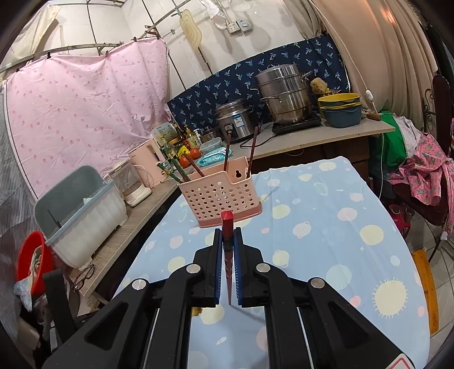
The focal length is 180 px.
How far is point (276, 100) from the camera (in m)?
0.803
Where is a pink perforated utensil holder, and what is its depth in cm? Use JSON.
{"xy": [213, 194], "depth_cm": 44.1}
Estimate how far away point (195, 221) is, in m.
0.540
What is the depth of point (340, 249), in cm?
26.3
